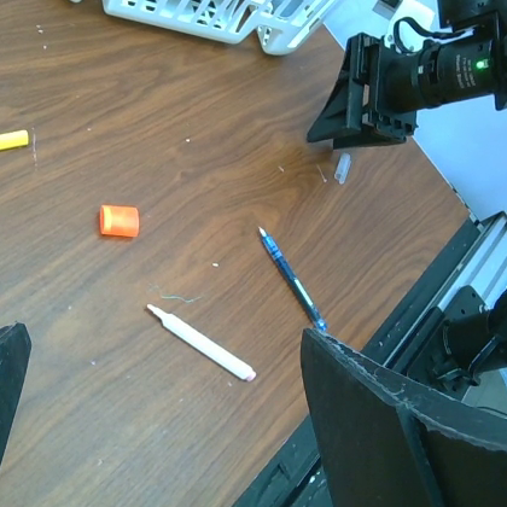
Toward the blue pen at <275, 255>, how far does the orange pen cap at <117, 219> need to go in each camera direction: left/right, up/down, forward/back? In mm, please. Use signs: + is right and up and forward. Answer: [149, -30, 77]
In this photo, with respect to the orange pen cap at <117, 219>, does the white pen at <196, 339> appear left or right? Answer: right
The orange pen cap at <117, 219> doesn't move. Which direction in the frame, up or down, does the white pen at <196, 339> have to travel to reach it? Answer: up
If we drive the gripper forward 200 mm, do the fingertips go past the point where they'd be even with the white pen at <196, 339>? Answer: Yes
